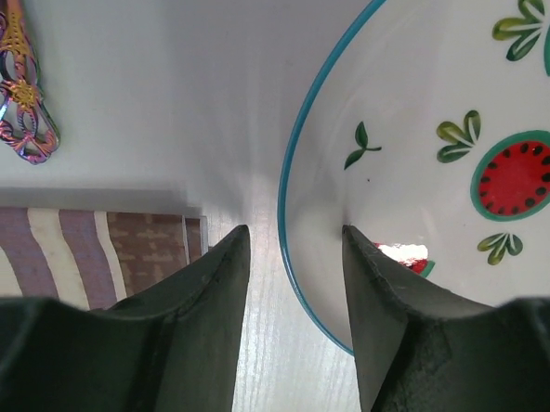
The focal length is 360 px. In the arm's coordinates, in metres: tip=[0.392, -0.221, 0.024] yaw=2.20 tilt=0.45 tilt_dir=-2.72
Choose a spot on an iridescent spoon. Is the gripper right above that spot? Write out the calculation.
Iridescent spoon: at (33, 140)
Going straight down, the gripper lands at: (292, 223)
Gap right in the picture ≈ -0.094 m
Gap up in the picture ≈ 0.042 m
Picture right, in the arm's axes = (cos(yaw), sin(yaw)) = (cos(2.20), sin(2.20)) = (-0.589, 0.808)
Picture up, in the arm's axes = (-sin(yaw), cos(yaw)) = (-0.808, -0.589)
Move = gap right × picture right + gap up × picture up = -0.094 × (-0.589, 0.808) + 0.042 × (-0.808, -0.589) = (0.021, -0.101) m
Goal = tip + move = (0.392, -0.221) + (0.021, -0.101) = (0.413, -0.322) m
Distance to move = √(0.021² + (-0.101)²) = 0.103 m
Lined up (within 0.02 m)? 0.103 ≥ 0.02, so no
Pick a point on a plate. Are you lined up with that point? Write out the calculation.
Plate: at (442, 138)
Going straight down, the gripper lands at: (292, 223)
Gap right in the picture ≈ 0.059 m
Gap up in the picture ≈ 0.039 m
Picture right, in the arm's axes = (cos(yaw), sin(yaw)) = (cos(2.20), sin(2.20)) = (-0.589, 0.808)
Picture up, in the arm's axes = (-sin(yaw), cos(yaw)) = (-0.808, -0.589)
Move = gap right × picture right + gap up × picture up = 0.059 × (-0.589, 0.808) + 0.039 × (-0.808, -0.589) = (-0.066, 0.025) m
Goal = tip + move = (0.392, -0.221) + (-0.066, 0.025) = (0.326, -0.196) m
Distance to move = √((-0.066)² + 0.025²) = 0.071 m
Lined up (within 0.02 m)? 0.071 ≥ 0.02, so no
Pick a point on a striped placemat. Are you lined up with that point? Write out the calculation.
Striped placemat: at (89, 259)
Going straight down, the gripper lands at: (292, 223)
Gap right in the picture ≈ -0.087 m
Gap up in the picture ≈ -0.011 m
Picture right, in the arm's axes = (cos(yaw), sin(yaw)) = (cos(2.20), sin(2.20)) = (-0.589, 0.808)
Picture up, in the arm's axes = (-sin(yaw), cos(yaw)) = (-0.808, -0.589)
Move = gap right × picture right + gap up × picture up = -0.087 × (-0.589, 0.808) + (-0.011) × (-0.808, -0.589) = (0.060, -0.064) m
Goal = tip + move = (0.392, -0.221) + (0.060, -0.064) = (0.452, -0.285) m
Distance to move = √(0.060² + (-0.064)²) = 0.088 m
Lined up (within 0.02 m)? 0.088 ≥ 0.02, so no
